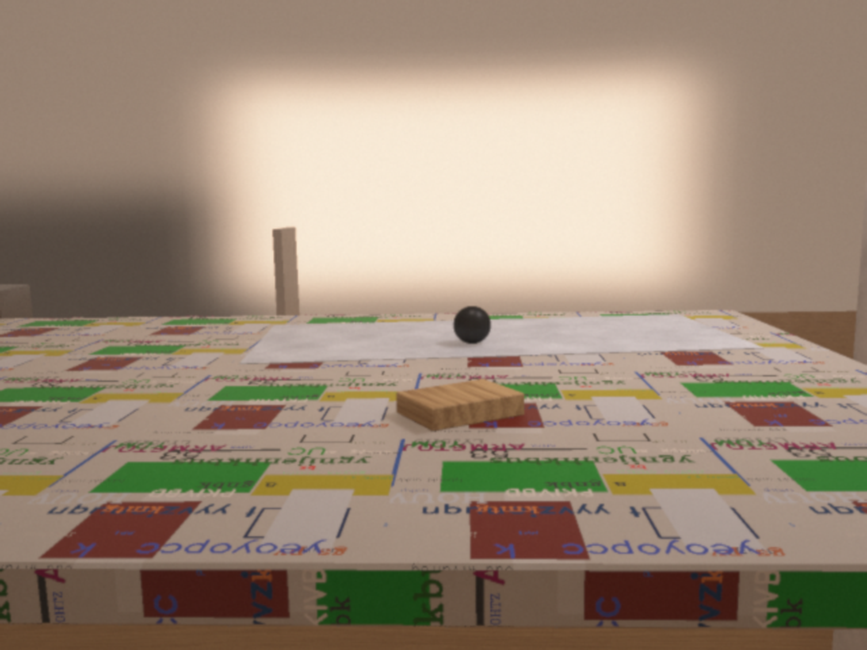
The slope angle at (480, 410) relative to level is 90 deg.
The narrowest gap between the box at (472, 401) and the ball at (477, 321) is 200 mm.
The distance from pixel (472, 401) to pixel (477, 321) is 268 mm.
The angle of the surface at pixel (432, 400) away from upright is 89 deg.
